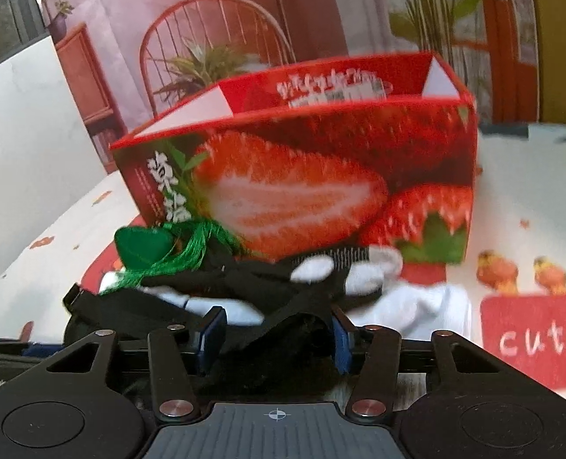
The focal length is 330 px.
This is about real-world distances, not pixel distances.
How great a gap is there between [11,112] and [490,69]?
1441 mm

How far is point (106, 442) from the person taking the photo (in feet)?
0.137

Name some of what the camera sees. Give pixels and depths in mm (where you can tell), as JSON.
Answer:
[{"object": "box", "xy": [302, 184], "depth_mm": 231}, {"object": "black mask strap", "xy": [271, 324]}]

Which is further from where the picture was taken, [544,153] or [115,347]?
[544,153]

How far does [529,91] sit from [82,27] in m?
1.112

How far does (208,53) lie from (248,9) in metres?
0.143

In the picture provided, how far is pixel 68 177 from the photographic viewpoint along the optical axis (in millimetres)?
1069

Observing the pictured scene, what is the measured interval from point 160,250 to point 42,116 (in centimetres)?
110.8

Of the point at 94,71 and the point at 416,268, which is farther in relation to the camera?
the point at 94,71

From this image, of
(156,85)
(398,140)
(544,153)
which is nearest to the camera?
(398,140)

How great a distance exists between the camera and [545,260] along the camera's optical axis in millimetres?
202

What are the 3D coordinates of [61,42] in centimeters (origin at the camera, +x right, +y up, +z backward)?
(-67.5, 58.7, -71.5)

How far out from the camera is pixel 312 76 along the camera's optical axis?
1.279ft

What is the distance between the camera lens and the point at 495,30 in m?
0.424

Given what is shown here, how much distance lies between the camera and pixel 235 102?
448mm

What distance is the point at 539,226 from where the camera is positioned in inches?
9.18

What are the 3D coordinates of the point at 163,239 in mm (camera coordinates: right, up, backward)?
(-107, -9, -281)

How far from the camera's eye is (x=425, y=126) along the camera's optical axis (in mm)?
174
